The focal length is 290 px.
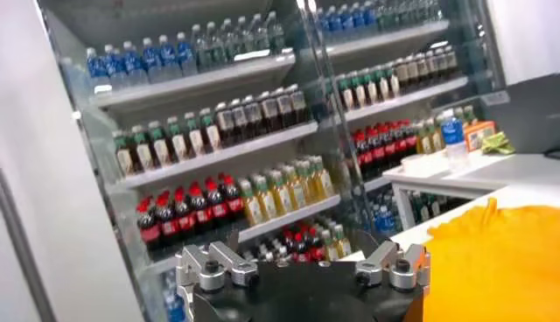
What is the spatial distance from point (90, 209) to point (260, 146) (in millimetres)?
1047

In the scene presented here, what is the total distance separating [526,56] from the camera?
7.432 ft

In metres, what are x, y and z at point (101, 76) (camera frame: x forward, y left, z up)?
(1.149, 0.719, 0.357)

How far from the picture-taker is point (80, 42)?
46.78 inches

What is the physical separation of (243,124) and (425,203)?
101.3cm

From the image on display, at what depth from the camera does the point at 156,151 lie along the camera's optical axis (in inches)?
45.75

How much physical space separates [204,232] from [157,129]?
0.47 m

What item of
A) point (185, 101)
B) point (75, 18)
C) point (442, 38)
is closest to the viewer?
point (75, 18)

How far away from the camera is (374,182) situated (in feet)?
4.58

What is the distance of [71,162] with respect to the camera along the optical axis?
5.013 ft

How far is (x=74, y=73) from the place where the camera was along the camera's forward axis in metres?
1.03

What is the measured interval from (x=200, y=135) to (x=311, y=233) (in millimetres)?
658

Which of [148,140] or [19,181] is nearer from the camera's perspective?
[148,140]

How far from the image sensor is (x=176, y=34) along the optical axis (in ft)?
4.48

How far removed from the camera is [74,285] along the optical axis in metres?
1.56

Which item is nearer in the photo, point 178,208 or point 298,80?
point 178,208

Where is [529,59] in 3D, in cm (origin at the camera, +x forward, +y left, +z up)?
(225.6, -196.7, 83.8)

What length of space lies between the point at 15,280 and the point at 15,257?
0.12m

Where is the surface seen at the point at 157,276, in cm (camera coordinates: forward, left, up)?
(120.4, 51.3, -46.3)

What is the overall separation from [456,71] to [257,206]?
1354 mm

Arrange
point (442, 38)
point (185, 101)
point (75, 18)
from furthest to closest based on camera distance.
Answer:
point (442, 38) → point (185, 101) → point (75, 18)

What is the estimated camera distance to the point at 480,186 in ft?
2.64
